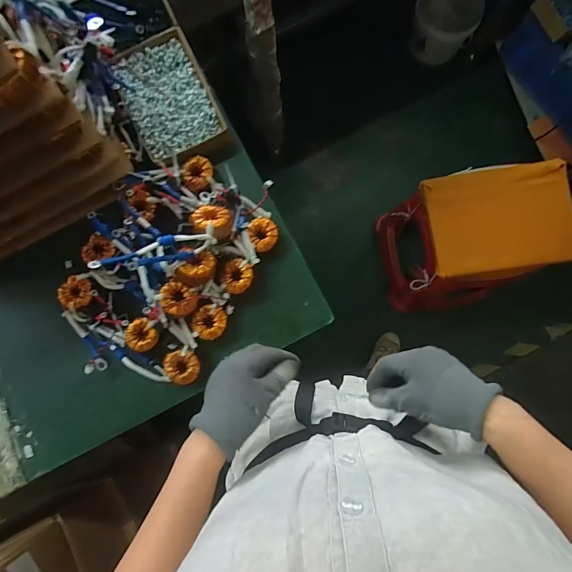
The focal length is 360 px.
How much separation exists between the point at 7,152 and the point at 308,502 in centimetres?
53.6

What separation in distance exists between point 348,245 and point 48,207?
102.3cm

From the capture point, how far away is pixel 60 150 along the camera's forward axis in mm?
503

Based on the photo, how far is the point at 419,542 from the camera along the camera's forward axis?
20.5cm

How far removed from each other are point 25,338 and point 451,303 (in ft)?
3.635

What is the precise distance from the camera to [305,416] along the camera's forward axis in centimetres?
44.1

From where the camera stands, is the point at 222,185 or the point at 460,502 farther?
the point at 222,185

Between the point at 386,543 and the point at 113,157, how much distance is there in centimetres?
60.3

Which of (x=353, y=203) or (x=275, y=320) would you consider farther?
(x=353, y=203)

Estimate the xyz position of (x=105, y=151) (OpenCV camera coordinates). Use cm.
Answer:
(-27.6, -20.5, 55.7)

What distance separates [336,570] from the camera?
0.200 m

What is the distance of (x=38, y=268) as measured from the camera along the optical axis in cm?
67.8

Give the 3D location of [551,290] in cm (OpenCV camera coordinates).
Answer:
(97.0, 1.6, 131.1)

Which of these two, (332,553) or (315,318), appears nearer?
(332,553)

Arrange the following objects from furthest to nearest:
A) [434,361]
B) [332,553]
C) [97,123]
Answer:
1. [97,123]
2. [434,361]
3. [332,553]

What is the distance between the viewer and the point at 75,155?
1.724ft

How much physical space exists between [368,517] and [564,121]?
4.780ft

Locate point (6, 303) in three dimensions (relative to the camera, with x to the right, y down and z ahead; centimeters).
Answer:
(-50.5, 3.2, 65.6)

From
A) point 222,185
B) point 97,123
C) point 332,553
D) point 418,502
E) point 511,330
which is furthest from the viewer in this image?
point 511,330

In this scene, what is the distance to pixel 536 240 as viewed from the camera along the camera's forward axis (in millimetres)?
866

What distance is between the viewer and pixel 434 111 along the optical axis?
1.408 m

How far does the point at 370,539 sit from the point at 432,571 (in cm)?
3.5

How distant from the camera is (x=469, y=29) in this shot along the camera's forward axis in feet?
4.137
